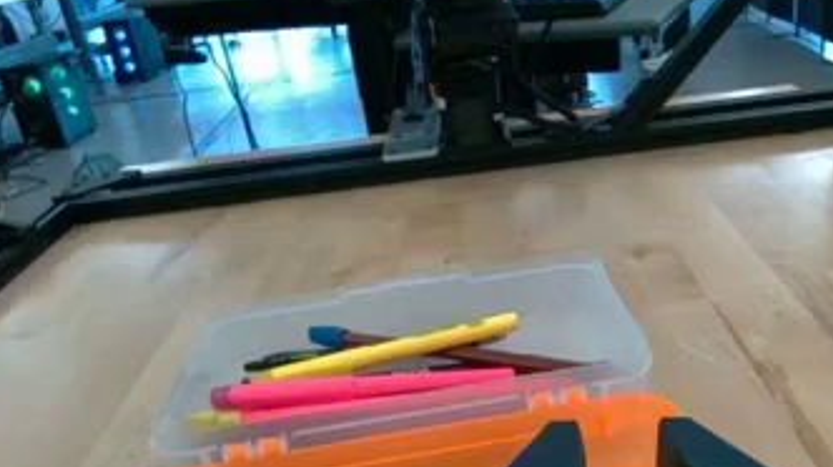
Prompt: Lateral offset, tool tip to the pink highlighter seen at x=262, y=395?
Response: left 0.137 m

Prompt: Lateral offset, tool tip to the yellow highlighter seen at x=339, y=365?
Response: left 0.108 m

Prompt: Along the approach direction, how far must the gripper still advance to reach the yellow highlighter seen at x=339, y=365?
Response: approximately 0.265 m

Prompt: What is the forward (approach-axis) distance from the jaw tips to the pink highlighter seen at x=262, y=395?
Response: approximately 0.236 m

